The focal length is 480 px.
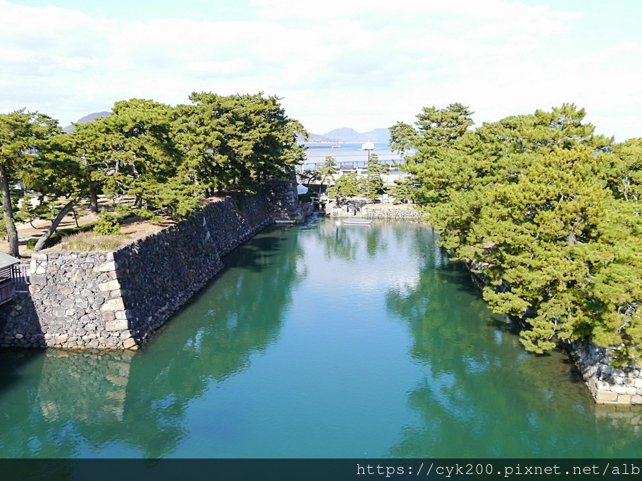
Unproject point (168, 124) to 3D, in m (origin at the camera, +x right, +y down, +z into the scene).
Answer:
(-9.47, -7.23, 29.65)

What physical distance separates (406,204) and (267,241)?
79.5 ft

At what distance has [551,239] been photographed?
19.5 m

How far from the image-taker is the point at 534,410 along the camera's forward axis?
60.7ft

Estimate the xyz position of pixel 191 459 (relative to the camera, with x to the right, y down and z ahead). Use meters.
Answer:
(-4.14, 7.02, 15.33)

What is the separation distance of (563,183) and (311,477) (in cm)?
1446

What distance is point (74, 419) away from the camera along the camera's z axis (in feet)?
58.0

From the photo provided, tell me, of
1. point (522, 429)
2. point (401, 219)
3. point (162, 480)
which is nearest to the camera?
point (162, 480)

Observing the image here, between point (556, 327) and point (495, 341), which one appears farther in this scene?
point (495, 341)

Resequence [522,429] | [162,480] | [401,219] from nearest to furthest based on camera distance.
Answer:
1. [162,480]
2. [522,429]
3. [401,219]

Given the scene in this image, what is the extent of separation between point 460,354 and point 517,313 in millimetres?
3371

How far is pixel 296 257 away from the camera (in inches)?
1685

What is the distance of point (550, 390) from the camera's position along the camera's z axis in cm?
1966

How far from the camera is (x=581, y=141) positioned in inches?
1001

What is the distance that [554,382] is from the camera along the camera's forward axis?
20.2m

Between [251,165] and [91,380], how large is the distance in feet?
99.7

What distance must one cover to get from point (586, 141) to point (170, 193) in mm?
23823

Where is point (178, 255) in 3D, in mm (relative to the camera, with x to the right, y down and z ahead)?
(-9262, 980, 31033)

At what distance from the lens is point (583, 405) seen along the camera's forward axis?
18474 mm

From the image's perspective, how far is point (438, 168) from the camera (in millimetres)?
32294

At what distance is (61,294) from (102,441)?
899 cm

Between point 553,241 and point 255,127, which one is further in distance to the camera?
point 255,127

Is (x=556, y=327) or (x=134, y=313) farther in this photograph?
(x=134, y=313)
